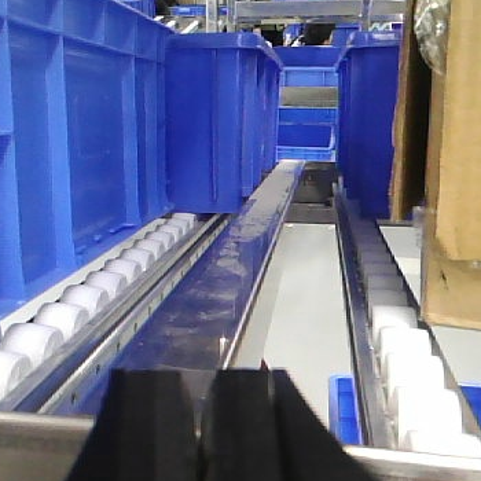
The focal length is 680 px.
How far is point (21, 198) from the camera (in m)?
0.320
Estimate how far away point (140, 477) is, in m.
0.082
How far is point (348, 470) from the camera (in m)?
0.083
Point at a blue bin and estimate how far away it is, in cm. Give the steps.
Location: (220, 125)
Edges: (223, 33), (223, 212)
Apparent size = 212 - 33 = 179 px
True size ≈ 15.5 cm
Depth = focal length · true size / apparent size = 680 · 15.5 / 179 = 58.9 cm
